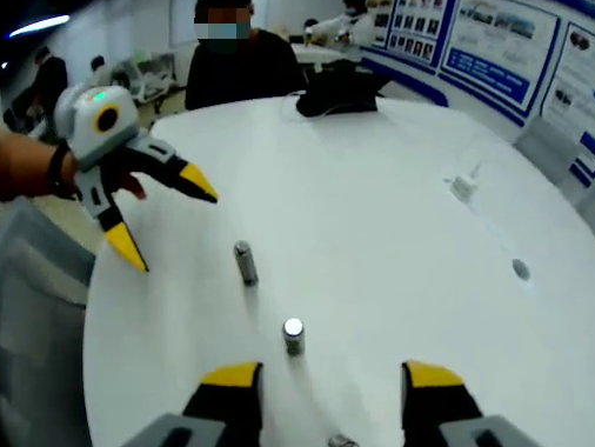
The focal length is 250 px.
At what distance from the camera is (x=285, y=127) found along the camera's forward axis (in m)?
0.510

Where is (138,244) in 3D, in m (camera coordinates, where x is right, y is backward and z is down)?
(-0.214, -0.280, 0.021)

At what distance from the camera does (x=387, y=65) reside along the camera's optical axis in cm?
286.2

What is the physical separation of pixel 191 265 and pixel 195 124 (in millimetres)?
430

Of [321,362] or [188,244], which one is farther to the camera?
[188,244]

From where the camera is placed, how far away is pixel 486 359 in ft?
0.566

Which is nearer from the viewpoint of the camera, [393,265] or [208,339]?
[208,339]

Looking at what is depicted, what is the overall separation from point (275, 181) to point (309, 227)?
105 mm

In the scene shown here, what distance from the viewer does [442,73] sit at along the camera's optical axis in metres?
1.970

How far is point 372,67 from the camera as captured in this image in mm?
3100

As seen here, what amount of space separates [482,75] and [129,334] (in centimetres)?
268.3

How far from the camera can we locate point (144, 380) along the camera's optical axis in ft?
0.543

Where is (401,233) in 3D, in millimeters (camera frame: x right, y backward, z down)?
(132, -297, 11)

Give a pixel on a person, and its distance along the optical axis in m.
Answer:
(234,62), 0.789 m

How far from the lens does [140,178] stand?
388 millimetres

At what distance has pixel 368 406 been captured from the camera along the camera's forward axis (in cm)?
15.8

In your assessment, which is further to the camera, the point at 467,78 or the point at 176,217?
the point at 467,78

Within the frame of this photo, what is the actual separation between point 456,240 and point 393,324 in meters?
0.168
